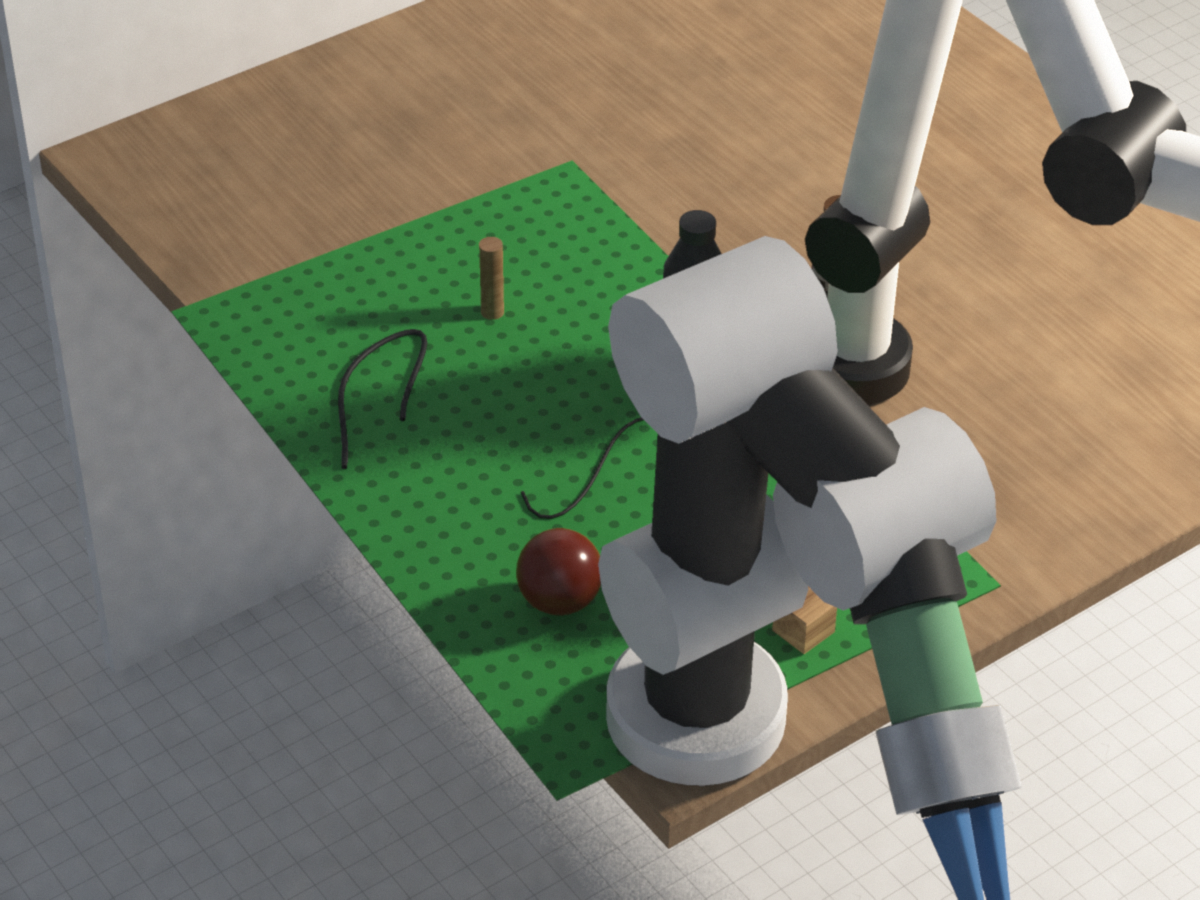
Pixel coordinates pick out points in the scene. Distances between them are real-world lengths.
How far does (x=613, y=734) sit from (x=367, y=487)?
1.096 ft

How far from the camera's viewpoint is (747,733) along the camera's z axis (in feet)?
6.564

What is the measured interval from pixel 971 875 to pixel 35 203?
48.25 inches

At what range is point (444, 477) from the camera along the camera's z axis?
88.22 inches

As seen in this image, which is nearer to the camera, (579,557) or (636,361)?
(636,361)

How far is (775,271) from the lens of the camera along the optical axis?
176.1 cm

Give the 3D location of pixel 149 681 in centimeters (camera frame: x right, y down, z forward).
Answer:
(-49.3, 25.3, 303.0)

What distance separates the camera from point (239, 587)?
3080 mm

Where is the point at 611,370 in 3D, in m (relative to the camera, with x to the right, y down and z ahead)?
(0.010, -0.067, 2.336)

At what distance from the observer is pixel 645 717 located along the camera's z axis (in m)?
2.011

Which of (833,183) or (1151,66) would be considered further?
(1151,66)

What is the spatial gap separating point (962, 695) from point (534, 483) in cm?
54.3

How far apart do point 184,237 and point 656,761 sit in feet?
2.445

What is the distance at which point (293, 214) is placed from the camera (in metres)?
2.488

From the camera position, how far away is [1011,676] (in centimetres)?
304.7

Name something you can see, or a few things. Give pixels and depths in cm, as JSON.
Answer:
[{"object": "cube", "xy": [807, 623], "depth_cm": 208.2}, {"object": "ball", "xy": [559, 571], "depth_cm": 208.5}]

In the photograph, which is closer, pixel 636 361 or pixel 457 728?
pixel 636 361

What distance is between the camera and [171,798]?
2.912 metres
